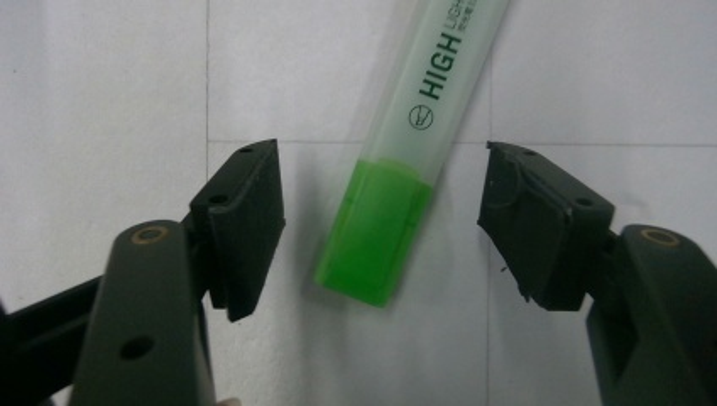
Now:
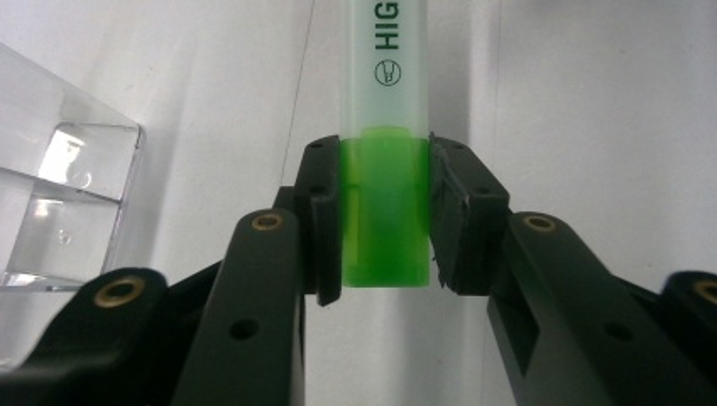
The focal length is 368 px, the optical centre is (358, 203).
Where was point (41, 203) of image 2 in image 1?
out of view
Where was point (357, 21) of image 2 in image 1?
moved
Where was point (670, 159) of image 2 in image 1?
out of view
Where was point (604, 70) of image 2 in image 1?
out of view
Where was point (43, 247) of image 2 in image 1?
out of view
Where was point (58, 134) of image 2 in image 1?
out of view
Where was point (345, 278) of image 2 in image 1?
on the gripper
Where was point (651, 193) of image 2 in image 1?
out of view
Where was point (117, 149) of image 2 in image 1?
out of view
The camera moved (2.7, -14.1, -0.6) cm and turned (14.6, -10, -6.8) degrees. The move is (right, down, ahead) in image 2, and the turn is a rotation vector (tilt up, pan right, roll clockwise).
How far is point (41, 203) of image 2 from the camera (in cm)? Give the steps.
Same point in image 1: out of view, so can't triangulate
Estimated depth ≈ 18.8 cm
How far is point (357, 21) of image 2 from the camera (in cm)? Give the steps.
Same point in image 1: it moved, so can't triangulate
Estimated depth ≈ 9.0 cm
